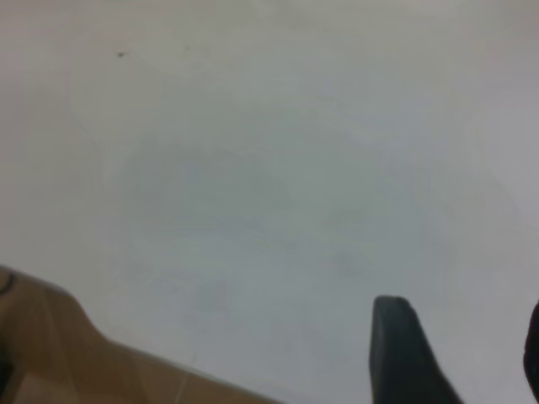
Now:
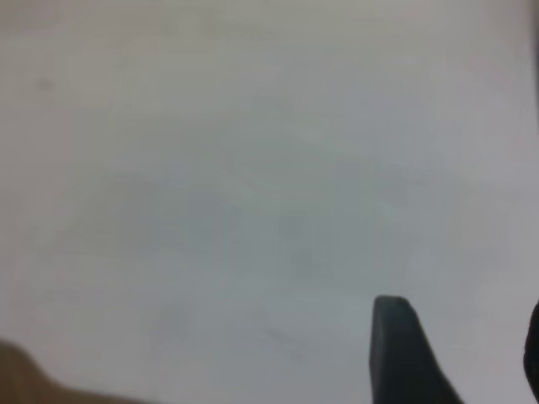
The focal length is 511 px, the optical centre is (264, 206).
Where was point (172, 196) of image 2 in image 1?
[230, 178]
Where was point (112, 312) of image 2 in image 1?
[159, 281]
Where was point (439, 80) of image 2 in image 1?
[516, 97]
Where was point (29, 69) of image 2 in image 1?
[110, 36]
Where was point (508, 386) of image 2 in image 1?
out of view
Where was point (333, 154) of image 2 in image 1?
[395, 158]
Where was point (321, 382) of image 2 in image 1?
[354, 383]
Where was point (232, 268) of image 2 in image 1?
[280, 257]
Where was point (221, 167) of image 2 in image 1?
[281, 156]
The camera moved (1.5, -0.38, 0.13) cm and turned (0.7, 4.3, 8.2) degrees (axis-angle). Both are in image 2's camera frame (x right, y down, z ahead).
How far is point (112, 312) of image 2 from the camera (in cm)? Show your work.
Same point in image 1: (159, 281)
Lens distortion: small
Corrected for the turn = (159, 281) rotated by (-0.7, -4.3, -8.2) degrees = (131, 306)
Disparity in x = 131 - 112 = 19 px
Pixels from centre = 131 - 264 = -133 px
Depth = (focal length * move right - pixels from centre * move ahead) / disparity = (511 * 1.5 - (-133) * 0.13) / 19 = (766.5 - (-17.29)) / 19 = 783.79 / 19 = 41.3 cm
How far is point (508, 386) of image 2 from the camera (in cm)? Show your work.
Same point in image 1: out of view, so can't triangulate
Estimated depth ~ 41.2 cm
